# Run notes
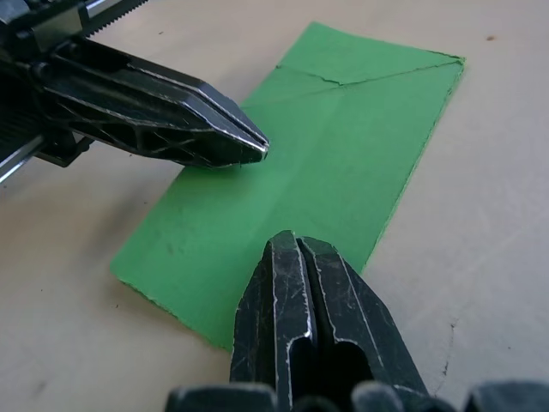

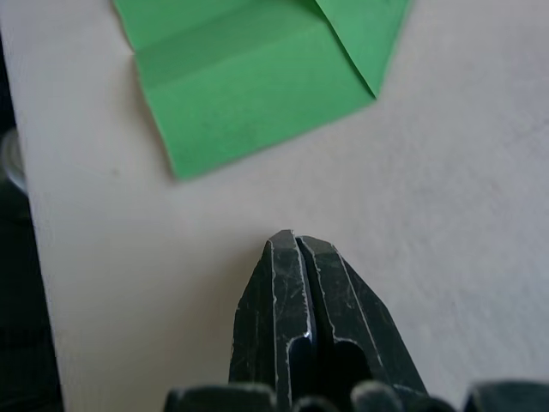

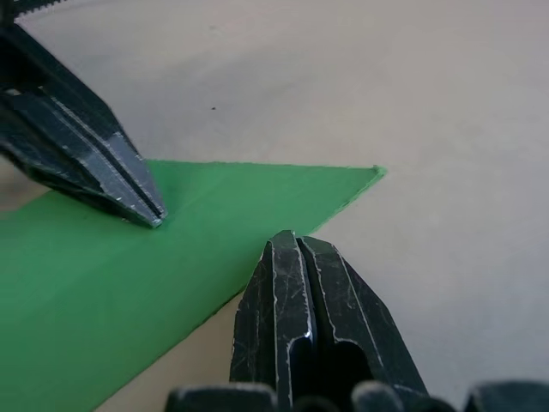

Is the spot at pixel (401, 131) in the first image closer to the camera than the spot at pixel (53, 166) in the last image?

nope

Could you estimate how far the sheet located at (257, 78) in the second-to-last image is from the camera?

about 12.3 centimeters

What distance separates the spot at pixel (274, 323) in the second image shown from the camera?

about 5.9 centimeters

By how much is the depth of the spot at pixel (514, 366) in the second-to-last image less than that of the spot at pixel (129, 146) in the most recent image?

2.3 centimeters

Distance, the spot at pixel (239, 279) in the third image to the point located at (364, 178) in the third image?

about 5.6 centimeters

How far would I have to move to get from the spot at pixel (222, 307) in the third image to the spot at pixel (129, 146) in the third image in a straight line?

about 6.0 centimeters

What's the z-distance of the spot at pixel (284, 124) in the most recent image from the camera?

about 13.9 centimeters

